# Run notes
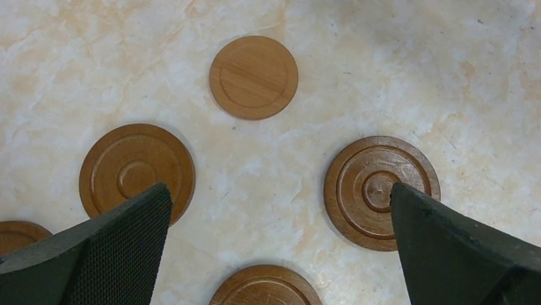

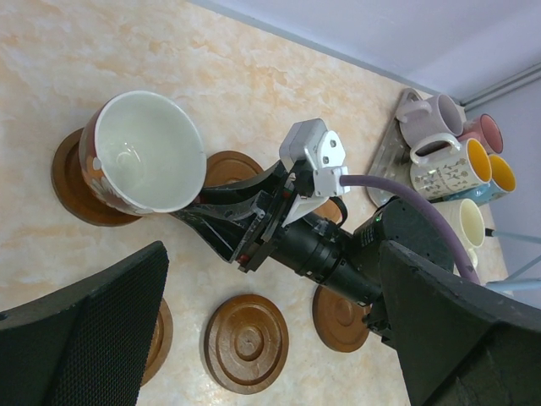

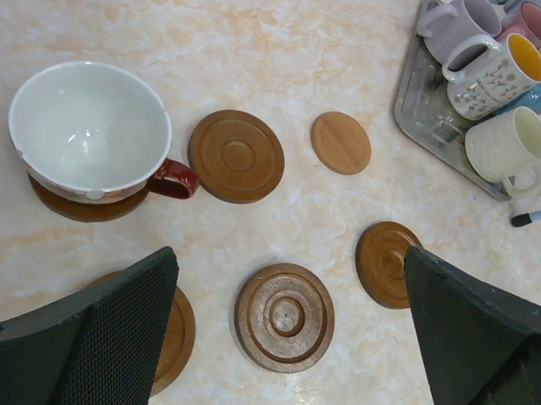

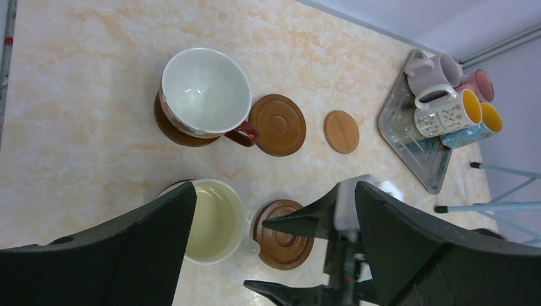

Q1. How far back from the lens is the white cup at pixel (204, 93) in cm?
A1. about 40.3 cm

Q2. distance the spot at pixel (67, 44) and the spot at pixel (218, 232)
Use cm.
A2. about 30.8 cm

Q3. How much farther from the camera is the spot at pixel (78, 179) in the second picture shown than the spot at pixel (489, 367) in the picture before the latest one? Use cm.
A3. 27.8 cm

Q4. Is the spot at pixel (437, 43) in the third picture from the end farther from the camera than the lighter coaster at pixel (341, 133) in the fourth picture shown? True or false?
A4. true

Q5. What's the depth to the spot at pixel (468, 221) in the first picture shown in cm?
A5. about 10.1 cm

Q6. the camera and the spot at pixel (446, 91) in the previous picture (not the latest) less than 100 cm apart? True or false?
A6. true

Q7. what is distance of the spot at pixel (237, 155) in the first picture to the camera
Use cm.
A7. about 37.8 cm

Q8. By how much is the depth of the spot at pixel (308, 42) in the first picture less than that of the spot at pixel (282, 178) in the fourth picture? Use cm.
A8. 7.0 cm

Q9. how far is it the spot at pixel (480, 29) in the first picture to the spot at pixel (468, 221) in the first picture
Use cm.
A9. about 37.2 cm

